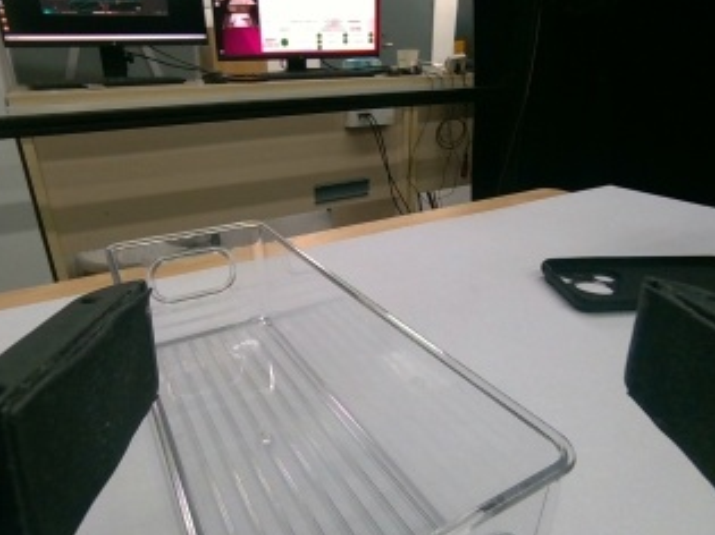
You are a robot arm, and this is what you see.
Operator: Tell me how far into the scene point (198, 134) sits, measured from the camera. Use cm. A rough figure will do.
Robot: approx. 137 cm
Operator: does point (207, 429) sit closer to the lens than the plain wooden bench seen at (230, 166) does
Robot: yes
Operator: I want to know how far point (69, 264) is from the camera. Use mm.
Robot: approx. 1318 mm
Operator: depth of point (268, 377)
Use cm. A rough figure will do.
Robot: approx. 29 cm
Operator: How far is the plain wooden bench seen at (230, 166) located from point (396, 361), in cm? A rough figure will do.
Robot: approx. 135 cm
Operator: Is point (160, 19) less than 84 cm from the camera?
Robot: no
